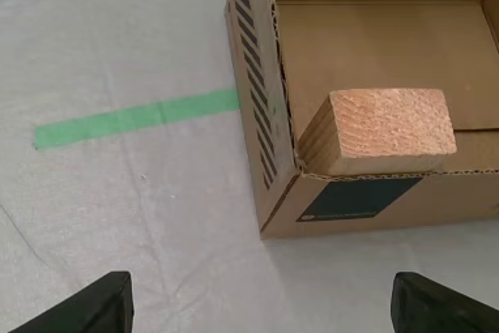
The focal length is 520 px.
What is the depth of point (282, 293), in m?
0.34
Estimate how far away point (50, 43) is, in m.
0.39
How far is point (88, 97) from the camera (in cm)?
38.1
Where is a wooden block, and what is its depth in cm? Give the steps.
Pixel: (389, 129)
Edges: (375, 89), (379, 173)
Size in pixels = √((379 - 375)² + (173 - 89)²) = 84 px
Actual size ≈ 4.1 cm
Depth = focal length · actual size / size in pixels = 520 · 4.1 / 84 = 25.4 cm
